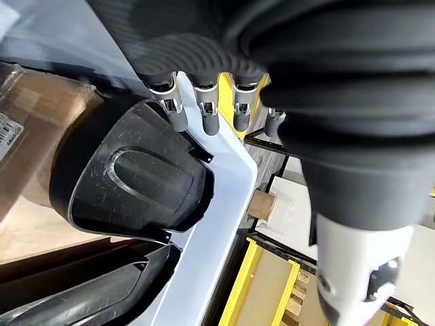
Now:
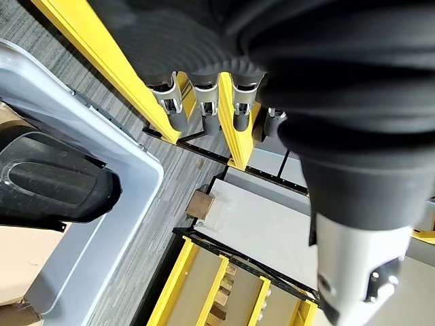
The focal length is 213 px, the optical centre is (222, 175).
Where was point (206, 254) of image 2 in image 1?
[272, 257]
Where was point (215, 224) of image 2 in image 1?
[280, 225]
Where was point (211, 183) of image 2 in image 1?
[270, 181]
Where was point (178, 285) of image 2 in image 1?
[244, 289]
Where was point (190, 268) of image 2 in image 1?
[255, 271]
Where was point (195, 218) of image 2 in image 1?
[255, 218]
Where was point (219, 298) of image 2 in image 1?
[291, 307]
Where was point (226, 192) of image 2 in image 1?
[288, 190]
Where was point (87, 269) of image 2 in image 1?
[183, 284]
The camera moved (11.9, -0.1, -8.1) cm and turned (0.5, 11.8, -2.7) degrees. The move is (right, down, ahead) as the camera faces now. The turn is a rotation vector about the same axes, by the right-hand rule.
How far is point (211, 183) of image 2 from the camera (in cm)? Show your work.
In image 1: (270, 181)
Lens distortion: small
Without the rotation = (270, 181) rotated by (-0.5, -11.8, 2.7) degrees = (225, 184)
Parallax in x = 225 − 211 = 14 px
Pixels from centre = 225 − 222 = 3 px
Depth = (focal length × move right − pixels from centre × move ahead) ÷ parallax = (213 × 11.9 − 3 × (-8.1)) ÷ 14 = (2534.7 − (-24.3)) ÷ 14 = 2559 ÷ 14 = 182.8 cm
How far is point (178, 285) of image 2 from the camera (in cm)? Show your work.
In image 1: (244, 289)
Lens distortion: small
Without the rotation = (244, 289) rotated by (-0.5, -11.8, 2.7) degrees = (194, 292)
Parallax in x = 194 − 178 = 16 px
Pixels from centre = 194 − 222 = -28 px
Depth = (focal length × move right − pixels from centre × move ahead) ÷ parallax = (213 × 11.9 − (-28) × (-8.1)) ÷ 16 = (2534.7 − 226.8) ÷ 16 = 2307.9 ÷ 16 = 144.2 cm
